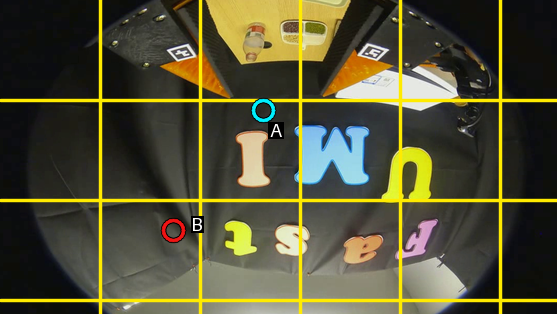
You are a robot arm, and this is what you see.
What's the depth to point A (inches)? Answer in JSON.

{"result_in": 31.1}

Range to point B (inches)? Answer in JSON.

{"result_in": 24.9}

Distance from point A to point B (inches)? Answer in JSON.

{"result_in": 32.7}

